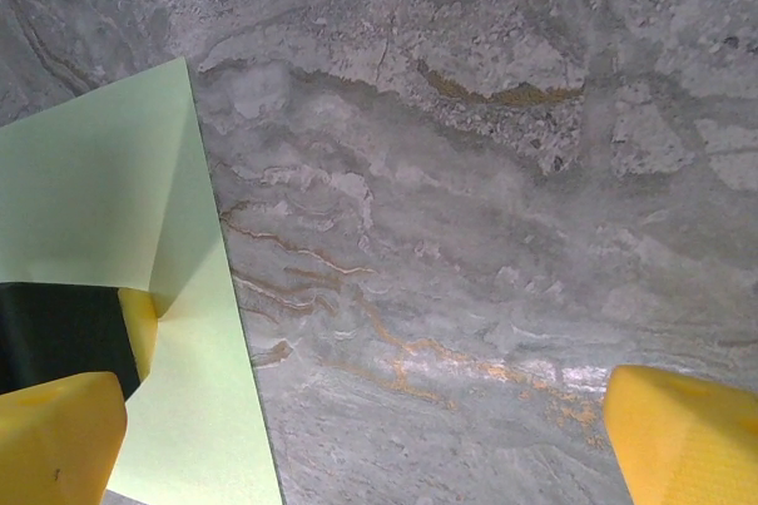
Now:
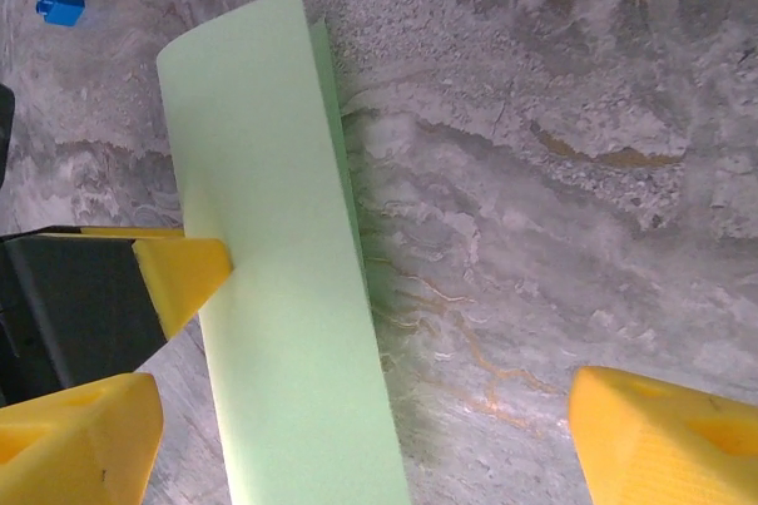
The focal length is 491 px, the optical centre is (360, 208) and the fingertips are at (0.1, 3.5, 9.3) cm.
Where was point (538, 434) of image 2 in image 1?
[451, 405]
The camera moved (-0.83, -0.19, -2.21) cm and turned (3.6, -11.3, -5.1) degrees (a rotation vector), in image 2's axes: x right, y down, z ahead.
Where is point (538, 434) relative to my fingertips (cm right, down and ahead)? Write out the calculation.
Match in image 1: (451, 405)
Lens distortion: small
With the camera's turn undone = (451, 405) rotated by (-3.6, 11.3, 5.1) degrees = (539, 467)
Parallax in y = 467 - 434 = 33 px
Pixels from centre = 467 - 208 = 259 px
Depth = (focal length * move down - pixels from centre * move ahead) / parallax = (491 * (-0.19) - 259 * (-2.21)) / 33 = (-93.29 - (-572.39)) / 33 = 479.1 / 33 = 14.5 cm
Right of the camera = (x - centre x) * depth / focal length = (538 - 360) * 14.5 / 491 = 5.3 cm
Down from the camera = (y - centre y) * depth / focal length = (434 - 208) * 14.5 / 491 = 6.7 cm
Offset = (right, down, depth) - fingertips = (5.3, 6.7, 14.5) - (0.1, 3.5, 9.3) = (5.2, 3.2, 5.2) cm
Between the fingers? no
